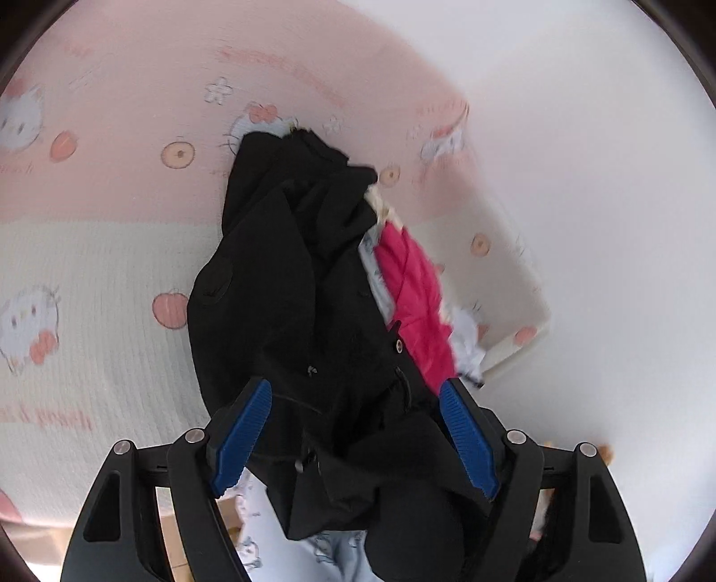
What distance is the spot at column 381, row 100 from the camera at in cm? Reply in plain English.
Its depth is about 50.5 cm.
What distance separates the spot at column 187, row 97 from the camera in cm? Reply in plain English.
Depth: 31.8 cm.
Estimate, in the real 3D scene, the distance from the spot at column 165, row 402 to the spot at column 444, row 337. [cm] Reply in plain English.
I get 45.9 cm.
